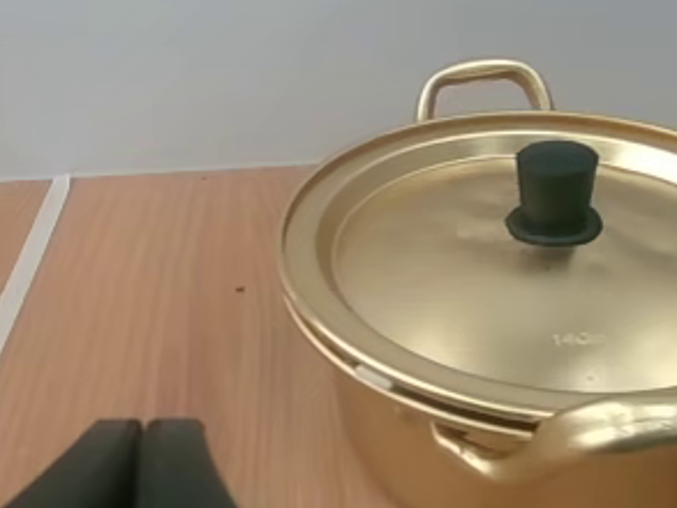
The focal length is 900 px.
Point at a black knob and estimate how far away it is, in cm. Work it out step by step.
Location: (558, 190)
Opposite edges: (554, 139), (554, 245)
Apparent size = 245 − 139 = 106 px
Actual size ≈ 3.1 cm
Distance = focal length × actual size ÷ apparent size = 900 × 3.1 ÷ 106 = 26.3 cm
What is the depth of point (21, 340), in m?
0.38
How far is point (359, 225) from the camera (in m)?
0.30
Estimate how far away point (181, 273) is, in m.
0.41
